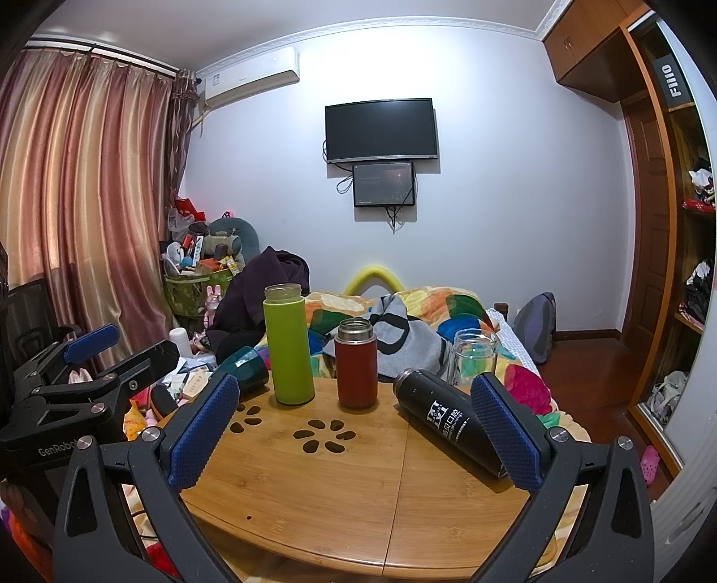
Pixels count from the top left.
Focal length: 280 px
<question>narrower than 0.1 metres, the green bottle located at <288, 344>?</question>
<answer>yes</answer>
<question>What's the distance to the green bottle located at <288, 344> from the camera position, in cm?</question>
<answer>38.2</answer>
